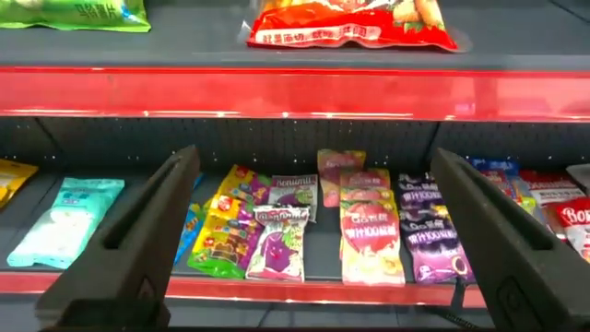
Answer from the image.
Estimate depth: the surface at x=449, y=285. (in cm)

approximately 53.8 cm

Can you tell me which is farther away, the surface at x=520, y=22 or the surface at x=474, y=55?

the surface at x=520, y=22

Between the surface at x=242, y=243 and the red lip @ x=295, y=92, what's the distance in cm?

approximately 40.7 cm

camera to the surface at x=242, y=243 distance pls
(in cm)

approximately 58.2 cm

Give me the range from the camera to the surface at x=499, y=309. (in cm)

approximately 8.6 cm

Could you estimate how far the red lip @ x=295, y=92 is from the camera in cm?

approximately 24.2 cm

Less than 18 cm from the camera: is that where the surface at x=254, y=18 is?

no

